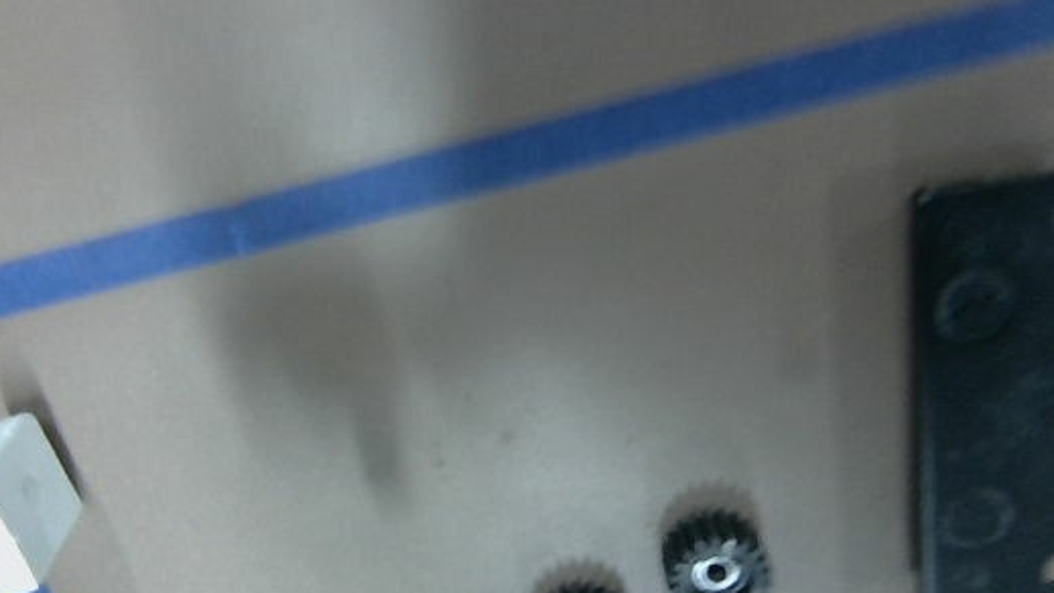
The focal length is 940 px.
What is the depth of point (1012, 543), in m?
0.19
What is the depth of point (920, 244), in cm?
17.0
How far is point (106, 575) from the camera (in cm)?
20.1
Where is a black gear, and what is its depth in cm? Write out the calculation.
Location: (713, 553)
Endpoints: (666, 582), (763, 550)
Size in pixels = sqrt((763 - 666)^2 + (582 - 550)^2) = 102 px
Physical size ≈ 2.1 cm
Depth = focal length * physical size / size in pixels = 940 * 2.1 / 102 = 19.4 cm
